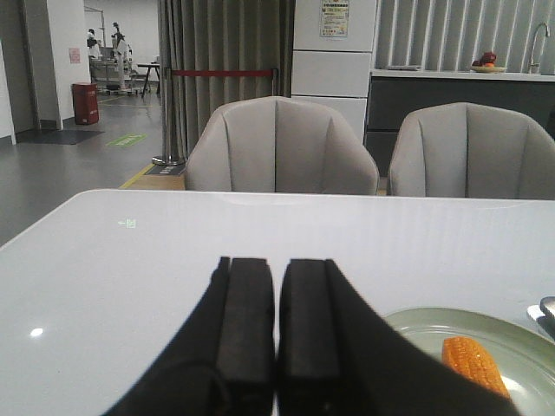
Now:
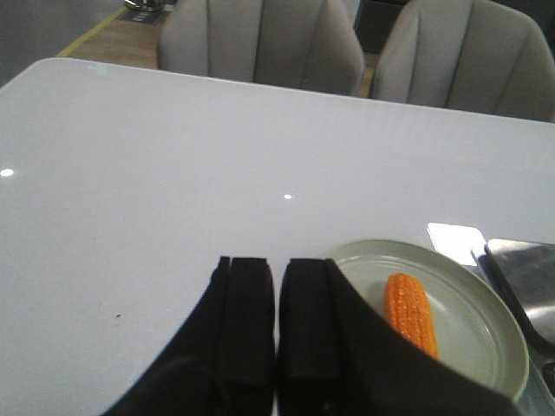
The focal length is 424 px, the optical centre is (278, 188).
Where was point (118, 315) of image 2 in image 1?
hidden
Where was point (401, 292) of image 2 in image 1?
[460, 351]
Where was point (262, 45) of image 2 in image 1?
[279, 166]
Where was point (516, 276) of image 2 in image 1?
out of view
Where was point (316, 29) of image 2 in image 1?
[327, 145]
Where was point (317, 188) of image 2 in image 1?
[351, 273]
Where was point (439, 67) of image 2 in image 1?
[450, 166]
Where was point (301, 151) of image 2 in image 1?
[329, 243]
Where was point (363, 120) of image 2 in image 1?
[386, 212]
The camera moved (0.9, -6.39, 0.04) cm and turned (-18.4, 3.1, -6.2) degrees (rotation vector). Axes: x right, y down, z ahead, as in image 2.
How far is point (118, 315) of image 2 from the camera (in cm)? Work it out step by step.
Same point in image 1: hidden, so can't triangulate
Depth by eye ≈ 37.6 cm
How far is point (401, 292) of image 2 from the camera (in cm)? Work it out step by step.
Same point in image 1: (460, 351)
Lens distortion: small
Without the rotation = (460, 351) rotated by (18.4, -3.1, 6.2) degrees = (412, 221)
Shift in y = 221 − 292 = -71 px
Pixels from centre = 221 − 188 = 33 px
Depth = (focal length × move down − pixels from centre × move ahead) / shift = (424 × (-6.39) − 33 × 0.04) / (-71) = (-2709.36 − 1.32) / (-71) = -2710.68 / (-71) = 38.2 cm
